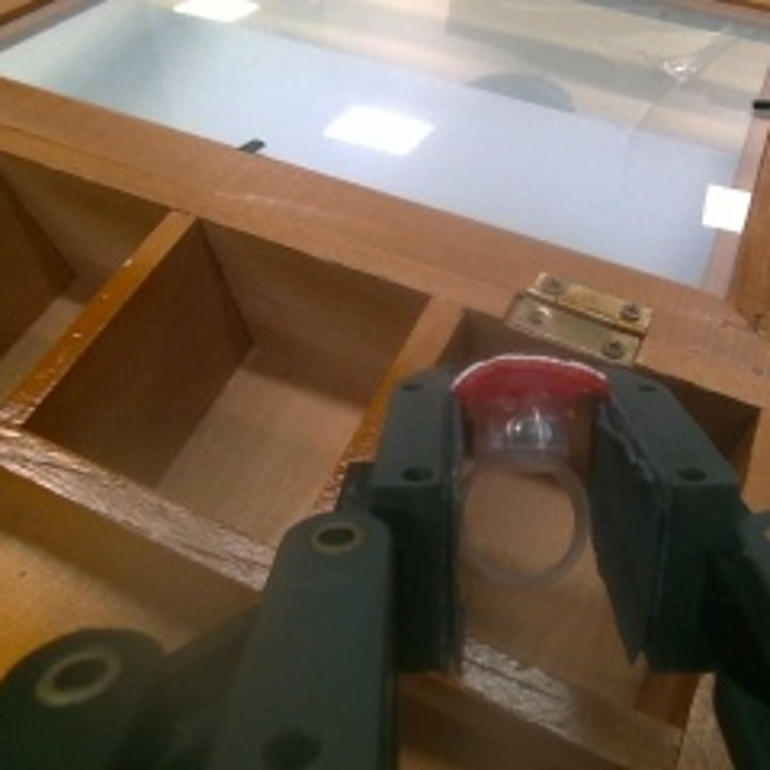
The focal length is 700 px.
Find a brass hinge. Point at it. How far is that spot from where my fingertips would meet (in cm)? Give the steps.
Where the fingertips would meet: pixel (515, 437), depth ≈ 11.2 cm
Brass hinge: pixel (563, 312), depth ≈ 13.6 cm
Forward = object depth - fingertip depth = 13.6 - 11.2 = 2.4 cm
Right of the fingertips ≈ 1.1 cm
Down from the fingertips ≈ -2.3 cm
Distance = √(forward² + right² + down²) = √(2.4² + 1.1² + (-2.3)²) = 3.5 cm
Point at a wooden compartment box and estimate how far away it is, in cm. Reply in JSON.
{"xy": [113, 316], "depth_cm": 13.5}
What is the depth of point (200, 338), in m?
0.164
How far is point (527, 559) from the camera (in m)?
0.155
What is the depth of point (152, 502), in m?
0.114
